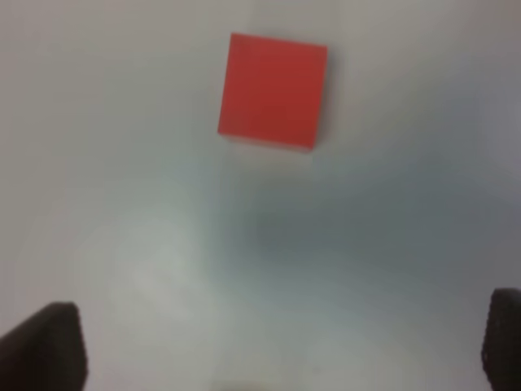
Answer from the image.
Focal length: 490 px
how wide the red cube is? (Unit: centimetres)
3.8 centimetres
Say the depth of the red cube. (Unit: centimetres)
19.3 centimetres
